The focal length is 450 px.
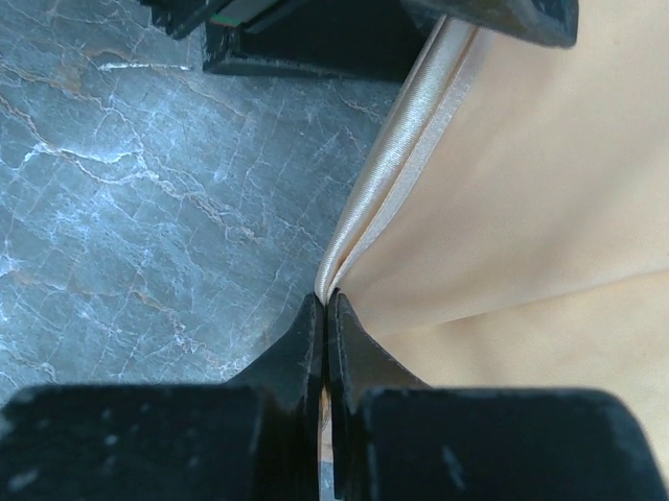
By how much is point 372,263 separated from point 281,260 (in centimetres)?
3.7

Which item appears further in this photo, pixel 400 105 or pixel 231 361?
pixel 231 361

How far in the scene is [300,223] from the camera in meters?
0.181

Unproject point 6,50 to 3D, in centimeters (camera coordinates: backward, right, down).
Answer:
(-16.5, -12.1, -7.4)

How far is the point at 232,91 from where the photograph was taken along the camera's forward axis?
17.1 centimetres

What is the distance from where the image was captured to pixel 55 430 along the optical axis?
0.032 m

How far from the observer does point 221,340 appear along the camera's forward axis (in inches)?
7.48

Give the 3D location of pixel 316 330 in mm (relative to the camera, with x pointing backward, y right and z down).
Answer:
(-109, -4, 19)

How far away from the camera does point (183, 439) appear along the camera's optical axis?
0.103 feet

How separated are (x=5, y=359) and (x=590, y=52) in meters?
0.264

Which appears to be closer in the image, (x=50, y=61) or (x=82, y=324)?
(x=50, y=61)

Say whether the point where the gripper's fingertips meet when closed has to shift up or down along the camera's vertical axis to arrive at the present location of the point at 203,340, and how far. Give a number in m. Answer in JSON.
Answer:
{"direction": "down", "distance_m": 0.021}

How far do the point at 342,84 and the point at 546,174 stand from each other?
87 millimetres

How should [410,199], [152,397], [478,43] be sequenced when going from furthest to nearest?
[410,199] → [478,43] → [152,397]

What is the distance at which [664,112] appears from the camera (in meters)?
0.175

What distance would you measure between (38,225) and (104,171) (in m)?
0.035

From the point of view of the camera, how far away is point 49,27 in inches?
6.47

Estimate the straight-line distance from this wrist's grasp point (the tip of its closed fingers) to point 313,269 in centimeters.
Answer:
3.7

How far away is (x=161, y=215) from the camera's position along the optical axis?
179 mm

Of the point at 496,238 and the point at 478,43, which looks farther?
the point at 496,238

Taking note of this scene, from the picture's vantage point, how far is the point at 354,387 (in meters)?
0.074

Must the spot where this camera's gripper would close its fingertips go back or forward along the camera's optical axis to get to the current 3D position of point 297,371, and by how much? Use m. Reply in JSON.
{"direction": "back", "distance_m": 0.066}

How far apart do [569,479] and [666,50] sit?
0.200 metres

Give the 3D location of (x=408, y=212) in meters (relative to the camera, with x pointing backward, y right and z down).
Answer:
(-0.175, 0.028, -0.015)

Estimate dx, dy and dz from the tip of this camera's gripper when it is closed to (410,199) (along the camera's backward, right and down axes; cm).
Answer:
(-2.5, 3.1, -3.7)

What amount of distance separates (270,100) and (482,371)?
142 millimetres

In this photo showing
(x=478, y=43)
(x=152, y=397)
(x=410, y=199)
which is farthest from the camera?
(x=410, y=199)
